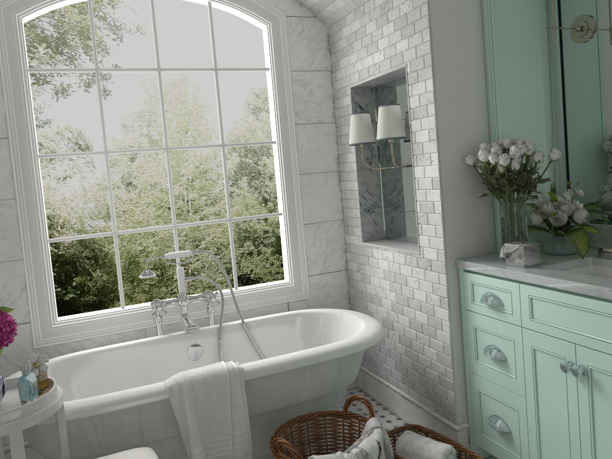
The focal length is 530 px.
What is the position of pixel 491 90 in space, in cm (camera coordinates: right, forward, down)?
(103, 294, -65)

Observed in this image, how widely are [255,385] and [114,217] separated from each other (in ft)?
4.85

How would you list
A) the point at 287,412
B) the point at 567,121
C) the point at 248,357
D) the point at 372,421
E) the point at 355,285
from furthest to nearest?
1. the point at 355,285
2. the point at 248,357
3. the point at 567,121
4. the point at 287,412
5. the point at 372,421

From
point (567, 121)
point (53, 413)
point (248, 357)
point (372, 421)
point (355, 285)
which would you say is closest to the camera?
point (53, 413)

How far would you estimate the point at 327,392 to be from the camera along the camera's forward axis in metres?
2.88

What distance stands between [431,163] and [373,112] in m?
0.96

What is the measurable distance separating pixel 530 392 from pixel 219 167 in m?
6.93

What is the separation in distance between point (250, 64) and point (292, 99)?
17.9 ft

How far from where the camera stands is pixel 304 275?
3894 mm

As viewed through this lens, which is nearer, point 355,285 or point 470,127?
point 470,127

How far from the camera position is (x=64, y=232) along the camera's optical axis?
792 centimetres

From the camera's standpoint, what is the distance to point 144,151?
347 cm

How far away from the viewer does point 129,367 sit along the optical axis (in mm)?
3149

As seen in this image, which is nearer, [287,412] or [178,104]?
[287,412]

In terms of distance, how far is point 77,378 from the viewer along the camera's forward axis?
3.02m

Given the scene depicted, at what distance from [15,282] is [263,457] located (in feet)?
5.86

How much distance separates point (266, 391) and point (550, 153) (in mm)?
1873

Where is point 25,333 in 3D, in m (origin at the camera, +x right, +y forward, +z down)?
(-1.70, 3.20, 0.77)

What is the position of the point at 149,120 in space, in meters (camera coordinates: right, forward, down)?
(-2.46, 8.35, -1.37)

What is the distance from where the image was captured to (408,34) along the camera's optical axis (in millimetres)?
2999

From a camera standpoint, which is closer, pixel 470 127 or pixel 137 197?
pixel 470 127

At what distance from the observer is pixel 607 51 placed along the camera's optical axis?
108 inches

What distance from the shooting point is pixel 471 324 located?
9.41ft
